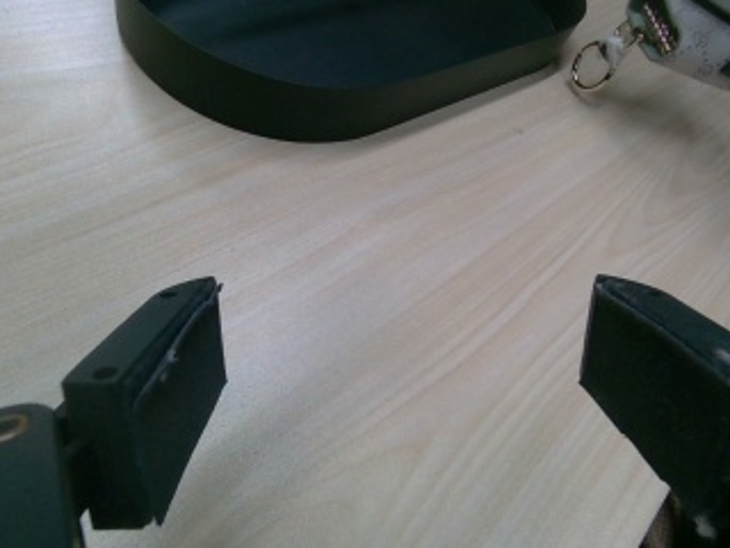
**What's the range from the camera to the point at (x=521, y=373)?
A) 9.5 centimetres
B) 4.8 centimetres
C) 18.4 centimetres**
C

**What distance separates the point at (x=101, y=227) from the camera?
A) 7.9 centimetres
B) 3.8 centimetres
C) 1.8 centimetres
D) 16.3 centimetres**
D

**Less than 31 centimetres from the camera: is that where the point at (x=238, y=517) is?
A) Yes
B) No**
A

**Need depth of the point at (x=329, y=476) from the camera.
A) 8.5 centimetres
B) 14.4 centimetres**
B

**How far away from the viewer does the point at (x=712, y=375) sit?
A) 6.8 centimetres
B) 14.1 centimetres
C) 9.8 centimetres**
A

